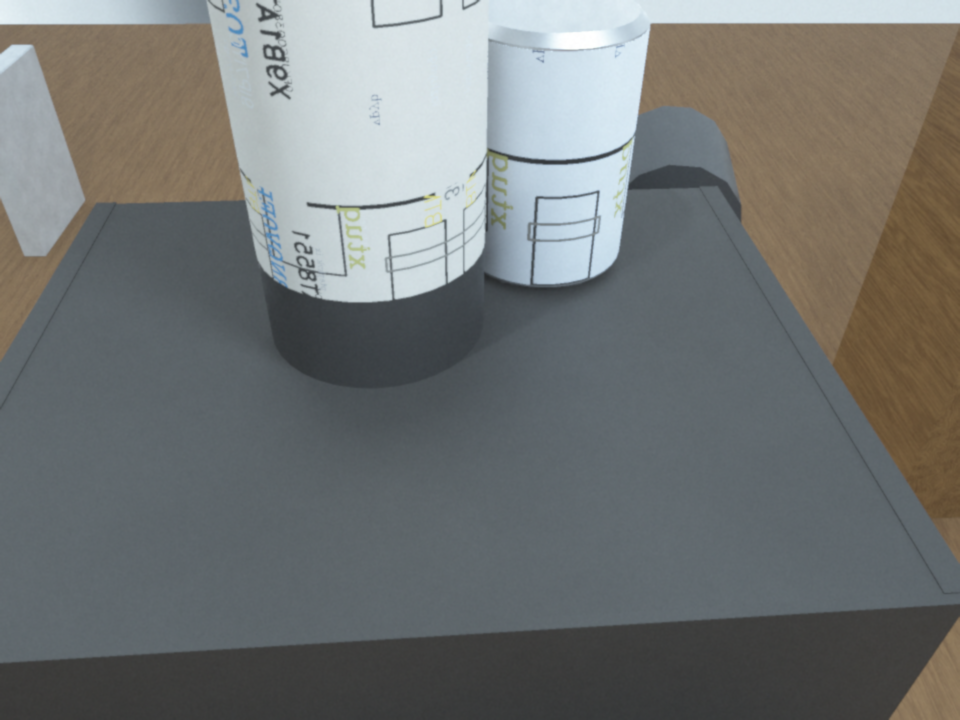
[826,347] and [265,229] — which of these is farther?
[826,347]

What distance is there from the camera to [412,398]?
300 mm

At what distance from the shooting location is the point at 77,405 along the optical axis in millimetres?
295

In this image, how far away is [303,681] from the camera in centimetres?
23.4

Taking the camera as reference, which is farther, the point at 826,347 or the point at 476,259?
the point at 826,347

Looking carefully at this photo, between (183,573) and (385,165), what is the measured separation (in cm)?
13.7

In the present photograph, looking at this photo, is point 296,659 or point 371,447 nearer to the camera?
point 296,659

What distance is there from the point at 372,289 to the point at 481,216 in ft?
0.16

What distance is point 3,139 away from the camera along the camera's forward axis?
2596 mm

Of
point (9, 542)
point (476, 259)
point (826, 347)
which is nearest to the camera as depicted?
point (9, 542)

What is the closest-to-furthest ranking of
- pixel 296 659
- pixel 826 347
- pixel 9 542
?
1. pixel 296 659
2. pixel 9 542
3. pixel 826 347

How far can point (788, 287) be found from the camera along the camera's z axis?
2.75m

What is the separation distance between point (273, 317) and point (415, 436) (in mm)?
74

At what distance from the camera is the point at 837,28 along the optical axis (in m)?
4.93

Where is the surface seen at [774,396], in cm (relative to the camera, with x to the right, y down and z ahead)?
(11.1, 1.4, 30.3)

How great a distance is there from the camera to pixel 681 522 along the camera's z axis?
25.6cm

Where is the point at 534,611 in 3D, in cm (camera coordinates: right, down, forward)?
(1.6, 7.2, 23.1)

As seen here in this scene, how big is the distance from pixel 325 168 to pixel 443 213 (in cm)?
4.3

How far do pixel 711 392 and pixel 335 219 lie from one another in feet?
0.50

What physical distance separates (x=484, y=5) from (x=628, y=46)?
0.234 feet

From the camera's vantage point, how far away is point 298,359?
30.7 centimetres

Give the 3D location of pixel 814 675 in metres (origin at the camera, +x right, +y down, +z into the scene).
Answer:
(0.106, 0.100, 0.255)

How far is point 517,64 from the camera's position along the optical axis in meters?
0.29
